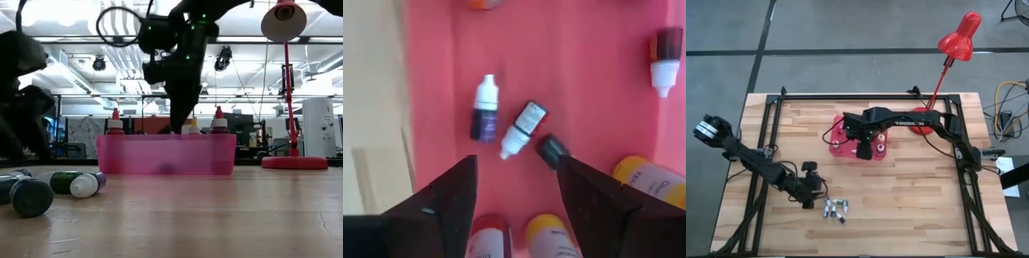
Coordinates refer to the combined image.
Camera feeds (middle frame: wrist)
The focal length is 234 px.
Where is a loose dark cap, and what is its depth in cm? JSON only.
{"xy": [553, 150], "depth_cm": 18.1}
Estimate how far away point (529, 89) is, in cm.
18.0
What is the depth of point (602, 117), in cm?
18.4
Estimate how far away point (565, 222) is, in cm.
19.6
